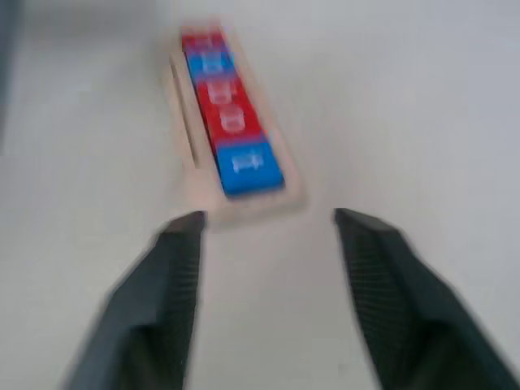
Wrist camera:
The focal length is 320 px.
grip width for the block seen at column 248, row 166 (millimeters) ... 34
